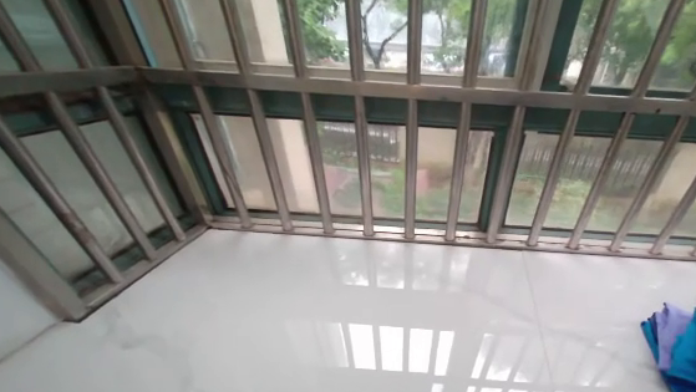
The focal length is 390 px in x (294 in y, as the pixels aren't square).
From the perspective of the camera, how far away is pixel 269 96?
0.903 metres

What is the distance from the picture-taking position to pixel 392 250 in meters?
0.977

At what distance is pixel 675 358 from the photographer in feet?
1.381

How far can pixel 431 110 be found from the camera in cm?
82.2

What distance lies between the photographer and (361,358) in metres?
1.371

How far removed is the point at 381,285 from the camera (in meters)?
1.079

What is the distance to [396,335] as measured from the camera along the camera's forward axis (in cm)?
125.3

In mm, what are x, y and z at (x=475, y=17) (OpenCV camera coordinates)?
(208, -363, 677)

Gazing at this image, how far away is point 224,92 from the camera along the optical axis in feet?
2.935

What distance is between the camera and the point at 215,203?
1119 mm
